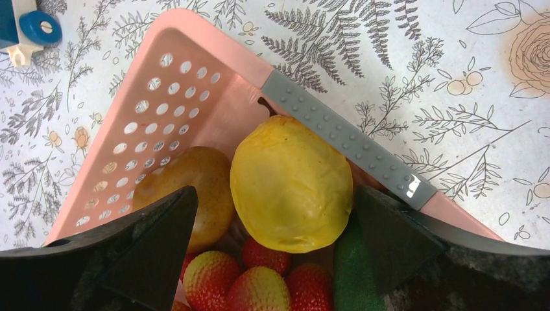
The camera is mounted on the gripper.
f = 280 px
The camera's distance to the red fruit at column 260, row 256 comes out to 18.3 centimetres.
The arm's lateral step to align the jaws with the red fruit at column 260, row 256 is 1.0 centimetres left.
